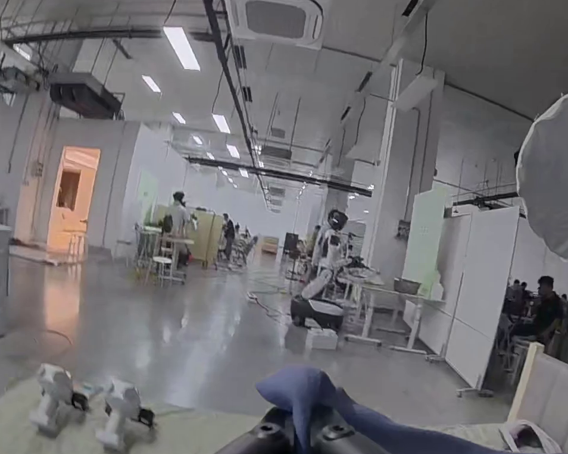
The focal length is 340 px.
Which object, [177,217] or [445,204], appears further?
[177,217]

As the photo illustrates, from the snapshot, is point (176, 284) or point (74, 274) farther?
point (176, 284)

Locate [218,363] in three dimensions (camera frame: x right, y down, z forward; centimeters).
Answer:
(-56.9, 115.1, 269.4)

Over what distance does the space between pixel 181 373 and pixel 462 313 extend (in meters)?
2.900

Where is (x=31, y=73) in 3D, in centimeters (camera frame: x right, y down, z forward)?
(-515.6, -327.9, 527.7)

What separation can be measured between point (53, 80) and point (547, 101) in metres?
9.898

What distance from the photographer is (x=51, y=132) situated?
251.10 inches

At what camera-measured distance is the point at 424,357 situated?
367.6 centimetres

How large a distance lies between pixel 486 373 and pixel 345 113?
696.7cm

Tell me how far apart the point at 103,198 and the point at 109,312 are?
3.940m

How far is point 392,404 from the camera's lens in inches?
89.79

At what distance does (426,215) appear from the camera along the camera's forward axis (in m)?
4.487

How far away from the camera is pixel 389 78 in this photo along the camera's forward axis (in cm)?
656.2

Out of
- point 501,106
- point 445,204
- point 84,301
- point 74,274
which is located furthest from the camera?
point 501,106

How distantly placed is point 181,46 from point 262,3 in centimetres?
177.1

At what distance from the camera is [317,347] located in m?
3.546

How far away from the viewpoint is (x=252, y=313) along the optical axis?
4644 millimetres

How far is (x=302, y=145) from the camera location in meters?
8.124

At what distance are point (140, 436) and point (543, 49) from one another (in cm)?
688.1

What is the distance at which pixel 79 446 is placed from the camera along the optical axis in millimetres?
675

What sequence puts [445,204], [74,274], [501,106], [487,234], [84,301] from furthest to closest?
1. [501,106]
2. [74,274]
3. [445,204]
4. [84,301]
5. [487,234]

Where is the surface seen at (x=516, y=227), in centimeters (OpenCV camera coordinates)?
(203.4, -4.9, 251.9)
